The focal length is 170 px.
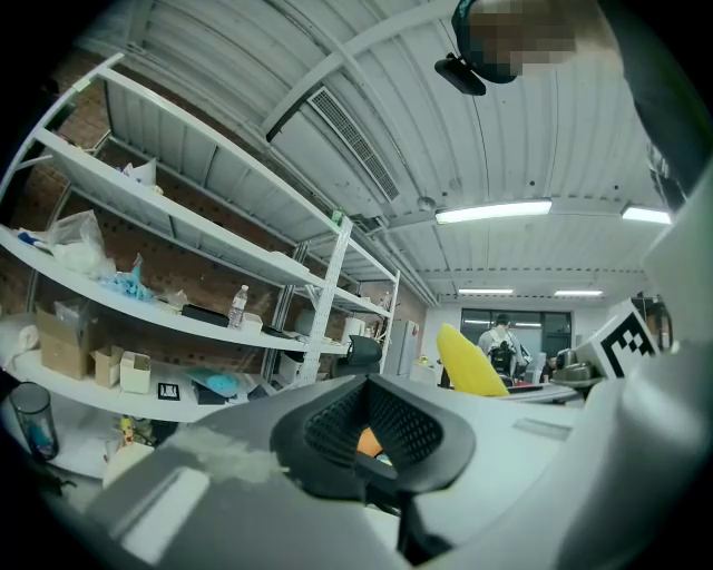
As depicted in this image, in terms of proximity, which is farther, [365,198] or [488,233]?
[488,233]

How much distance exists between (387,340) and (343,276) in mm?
922

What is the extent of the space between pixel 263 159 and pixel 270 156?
7.3 centimetres

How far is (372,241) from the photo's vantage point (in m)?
2.288

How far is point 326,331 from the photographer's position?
188.3 cm

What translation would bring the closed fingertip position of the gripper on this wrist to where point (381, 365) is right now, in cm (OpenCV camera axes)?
(20.6, 75.7, 155.5)

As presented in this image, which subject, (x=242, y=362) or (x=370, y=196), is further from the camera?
(x=370, y=196)

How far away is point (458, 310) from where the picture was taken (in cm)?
457.5

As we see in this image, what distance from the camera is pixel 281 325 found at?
4.450ft

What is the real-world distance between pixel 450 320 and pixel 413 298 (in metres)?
1.563

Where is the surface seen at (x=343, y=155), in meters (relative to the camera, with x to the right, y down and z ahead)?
(-0.157, -1.202, 1.276)

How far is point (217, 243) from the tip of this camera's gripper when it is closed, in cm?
106.0

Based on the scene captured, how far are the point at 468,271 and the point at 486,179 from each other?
216.1cm

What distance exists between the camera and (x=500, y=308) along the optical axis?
13.098ft

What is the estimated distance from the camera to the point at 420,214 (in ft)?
6.589

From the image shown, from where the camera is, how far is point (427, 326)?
15.732 feet

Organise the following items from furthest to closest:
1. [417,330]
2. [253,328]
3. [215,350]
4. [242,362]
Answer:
[417,330], [242,362], [215,350], [253,328]

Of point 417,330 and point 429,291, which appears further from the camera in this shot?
point 429,291

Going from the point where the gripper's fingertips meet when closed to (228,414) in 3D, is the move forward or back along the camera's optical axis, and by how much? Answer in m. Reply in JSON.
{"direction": "back", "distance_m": 0.057}

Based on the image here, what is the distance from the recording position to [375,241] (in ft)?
7.462

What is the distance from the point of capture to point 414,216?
6.725ft

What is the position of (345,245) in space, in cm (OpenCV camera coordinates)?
(-11.3, -32.3, 122.9)

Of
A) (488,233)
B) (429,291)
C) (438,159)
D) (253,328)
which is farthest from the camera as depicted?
(429,291)

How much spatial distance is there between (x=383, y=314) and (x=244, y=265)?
4.279ft

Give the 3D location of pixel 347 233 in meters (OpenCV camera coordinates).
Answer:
(-0.106, -0.419, 1.228)

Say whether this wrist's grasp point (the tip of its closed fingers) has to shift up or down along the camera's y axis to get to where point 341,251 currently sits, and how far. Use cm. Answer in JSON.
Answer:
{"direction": "up", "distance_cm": 32.5}

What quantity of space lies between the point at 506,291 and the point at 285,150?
4.129 m
